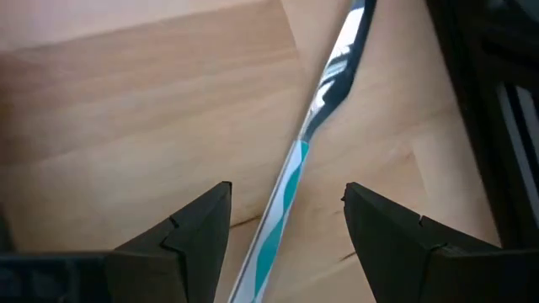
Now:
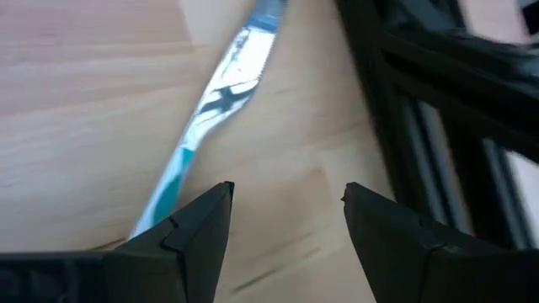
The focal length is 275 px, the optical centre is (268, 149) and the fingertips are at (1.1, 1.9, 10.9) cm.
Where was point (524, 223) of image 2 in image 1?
out of view
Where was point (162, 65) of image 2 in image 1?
[276, 70]
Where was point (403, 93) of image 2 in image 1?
[500, 79]
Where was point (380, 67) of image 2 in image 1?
[475, 55]
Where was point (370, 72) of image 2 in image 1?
[460, 60]
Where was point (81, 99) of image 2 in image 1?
[218, 106]
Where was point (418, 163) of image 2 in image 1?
[513, 147]
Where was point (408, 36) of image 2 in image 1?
[502, 21]
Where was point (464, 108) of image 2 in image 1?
out of view
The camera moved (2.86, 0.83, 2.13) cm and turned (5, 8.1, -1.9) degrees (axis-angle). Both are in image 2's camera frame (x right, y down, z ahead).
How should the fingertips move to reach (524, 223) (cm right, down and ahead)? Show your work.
In image 1: out of view, so can't triangulate
Depth by eye ≈ 14.3 cm
Right of the camera ≈ 13.5 cm
Down from the camera ≈ 3.9 cm
From the fingertips = (right, down, depth) − fingertips = (13.5, 3.9, 14.3) − (1.1, 1.9, 10.9) = (12.4, 2.0, 3.4) cm
Between the fingers? no
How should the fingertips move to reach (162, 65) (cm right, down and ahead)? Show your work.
In image 1: (276, 70)
Lens distortion: small
Corrected for the turn = (276, 70) rotated by (-5, -8.1, 1.9) degrees = (239, 95)
Disparity in x = 239 − 162 = 77 px
Pixels from centre = 239 − 268 = -29 px
Depth = (focal length × move right − pixels from centre × move ahead) ÷ disparity = (275 × 2.86 − (-29) × 2.13) ÷ 77 = (786.5 − (-61.77)) ÷ 77 = 848.27 ÷ 77 = 11.0 cm
Right of the camera = (x − centre x) × depth ÷ focal length = (162 − 268) × 11.0 ÷ 275 = -4.2 cm
Down from the camera = (y − centre y) × depth ÷ focal length = (65 − 149) × 11.0 ÷ 275 = -3.4 cm
From the fingertips = (right, down, depth) − fingertips = (-4.2, -3.4, 11.0) − (1.1, 1.9, 10.9) = (-5.3, -5.3, 0.1) cm
Between the fingers? no
